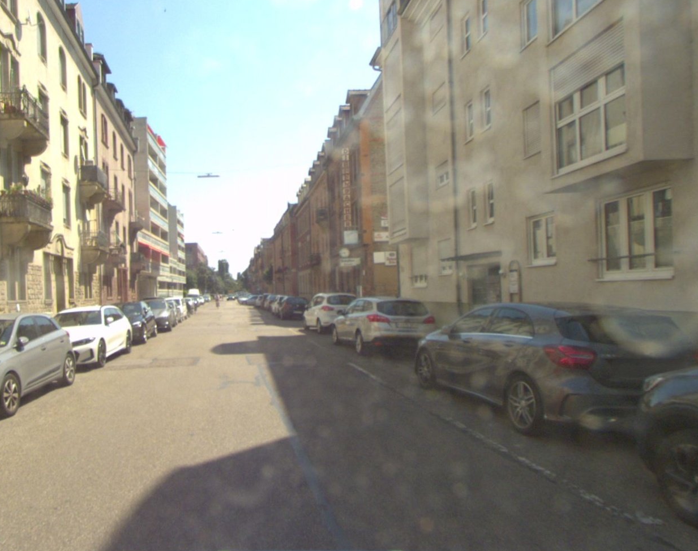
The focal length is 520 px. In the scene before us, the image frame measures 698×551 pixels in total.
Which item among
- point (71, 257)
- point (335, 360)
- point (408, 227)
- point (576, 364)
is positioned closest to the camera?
point (576, 364)

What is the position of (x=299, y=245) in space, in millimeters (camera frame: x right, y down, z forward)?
(-6995, -3799, 65670)

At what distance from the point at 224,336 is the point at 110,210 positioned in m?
17.3

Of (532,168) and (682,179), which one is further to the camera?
(532,168)

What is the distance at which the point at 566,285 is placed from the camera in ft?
43.2

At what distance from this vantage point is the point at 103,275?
99.0ft

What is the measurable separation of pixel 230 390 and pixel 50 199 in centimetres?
1378

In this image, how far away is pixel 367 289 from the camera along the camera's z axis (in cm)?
3199

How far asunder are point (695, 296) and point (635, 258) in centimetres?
172

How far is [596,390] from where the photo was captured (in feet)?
18.5

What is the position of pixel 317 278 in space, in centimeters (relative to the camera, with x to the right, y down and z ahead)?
(-381, 26, 5319)

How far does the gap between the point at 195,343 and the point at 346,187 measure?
1778 centimetres

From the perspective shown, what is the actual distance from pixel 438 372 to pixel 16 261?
15.6 m

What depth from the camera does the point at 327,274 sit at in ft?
149

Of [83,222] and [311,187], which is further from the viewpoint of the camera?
[311,187]

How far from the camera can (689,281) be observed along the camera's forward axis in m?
10.1

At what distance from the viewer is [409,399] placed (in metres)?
8.49

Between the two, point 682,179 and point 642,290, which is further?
point 642,290

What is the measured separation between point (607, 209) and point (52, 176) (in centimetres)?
2033

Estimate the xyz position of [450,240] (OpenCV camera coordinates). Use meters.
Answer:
(3.20, -1.21, 19.52)

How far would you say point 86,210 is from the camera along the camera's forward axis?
1041 inches

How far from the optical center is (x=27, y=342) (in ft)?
27.1

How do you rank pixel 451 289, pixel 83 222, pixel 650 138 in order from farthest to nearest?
pixel 83 222, pixel 451 289, pixel 650 138
